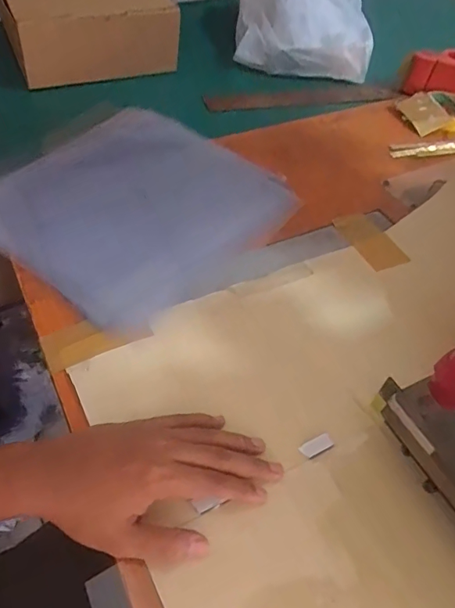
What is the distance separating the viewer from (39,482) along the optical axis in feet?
1.09

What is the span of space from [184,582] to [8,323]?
124.5cm

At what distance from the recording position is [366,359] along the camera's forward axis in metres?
0.47

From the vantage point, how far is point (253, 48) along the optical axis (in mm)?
843

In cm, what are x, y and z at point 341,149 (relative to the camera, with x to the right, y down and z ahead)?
(16.7, -22.8, 71.3)

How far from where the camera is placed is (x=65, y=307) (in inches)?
18.98

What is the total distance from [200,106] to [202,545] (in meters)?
0.71

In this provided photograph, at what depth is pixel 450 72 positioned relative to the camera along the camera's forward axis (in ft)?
2.76

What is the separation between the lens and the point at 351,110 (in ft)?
2.68

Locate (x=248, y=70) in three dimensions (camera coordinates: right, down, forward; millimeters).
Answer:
(36, -413, 845)

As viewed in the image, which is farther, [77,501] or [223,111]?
[223,111]

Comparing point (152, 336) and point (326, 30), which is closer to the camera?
point (152, 336)

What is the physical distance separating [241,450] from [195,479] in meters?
0.05

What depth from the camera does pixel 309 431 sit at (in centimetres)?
43.5

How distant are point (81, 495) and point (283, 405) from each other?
0.20 m

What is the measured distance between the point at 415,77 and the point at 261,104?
0.28m

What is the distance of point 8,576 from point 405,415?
452 millimetres

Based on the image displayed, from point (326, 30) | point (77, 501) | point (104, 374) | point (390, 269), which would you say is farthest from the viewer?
point (326, 30)

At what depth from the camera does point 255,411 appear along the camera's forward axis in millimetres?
441

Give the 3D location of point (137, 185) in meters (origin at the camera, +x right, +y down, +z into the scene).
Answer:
(-0.136, -0.181, 0.716)

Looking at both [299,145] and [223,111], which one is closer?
[299,145]

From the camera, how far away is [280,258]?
1.854 ft

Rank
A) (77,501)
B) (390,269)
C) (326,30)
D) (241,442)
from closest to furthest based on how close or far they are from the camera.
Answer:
(77,501), (241,442), (390,269), (326,30)
